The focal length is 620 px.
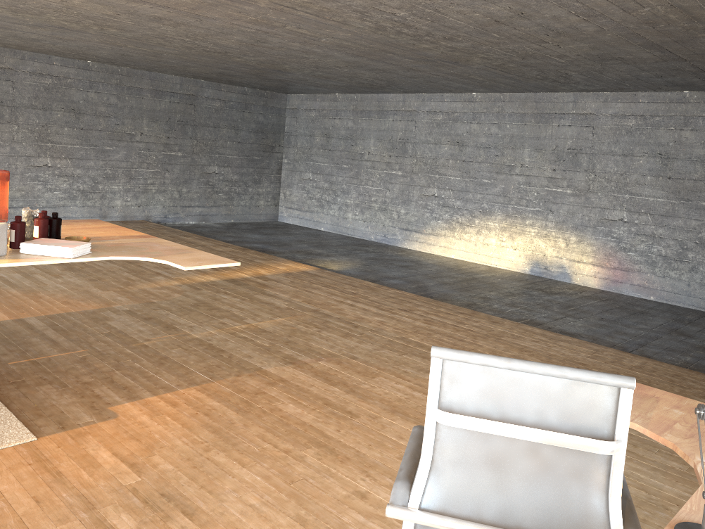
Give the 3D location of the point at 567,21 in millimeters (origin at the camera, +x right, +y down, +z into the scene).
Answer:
(1553, -1751, 4343)

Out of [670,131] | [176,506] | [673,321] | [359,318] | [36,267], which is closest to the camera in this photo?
[176,506]

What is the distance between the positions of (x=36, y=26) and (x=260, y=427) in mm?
5494

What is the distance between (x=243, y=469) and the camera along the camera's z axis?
2.87 m

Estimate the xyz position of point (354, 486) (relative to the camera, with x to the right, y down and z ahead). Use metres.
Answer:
(0.01, 0.96, 2.81)

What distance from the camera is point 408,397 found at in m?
3.85

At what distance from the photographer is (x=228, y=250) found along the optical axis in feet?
27.4

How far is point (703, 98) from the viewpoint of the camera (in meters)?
7.25

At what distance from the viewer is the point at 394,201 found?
418 inches

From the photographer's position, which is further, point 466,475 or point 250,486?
point 250,486

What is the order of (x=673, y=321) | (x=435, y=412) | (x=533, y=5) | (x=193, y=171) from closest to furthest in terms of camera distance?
(x=435, y=412), (x=533, y=5), (x=673, y=321), (x=193, y=171)

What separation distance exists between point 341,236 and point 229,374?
7406mm

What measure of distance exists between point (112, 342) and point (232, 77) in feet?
21.7

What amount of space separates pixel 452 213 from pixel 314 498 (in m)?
7.56

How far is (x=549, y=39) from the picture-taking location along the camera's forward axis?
196 inches

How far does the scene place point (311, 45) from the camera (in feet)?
20.5

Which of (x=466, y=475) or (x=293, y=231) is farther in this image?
(x=293, y=231)

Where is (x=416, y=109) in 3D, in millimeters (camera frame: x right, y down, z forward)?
(1061, -2579, 10147)

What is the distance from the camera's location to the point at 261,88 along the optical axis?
1161 centimetres

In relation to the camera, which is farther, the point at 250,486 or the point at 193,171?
the point at 193,171

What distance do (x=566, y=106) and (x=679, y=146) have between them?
5.12 ft

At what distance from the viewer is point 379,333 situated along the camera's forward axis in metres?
5.13

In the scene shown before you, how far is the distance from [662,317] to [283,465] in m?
5.51
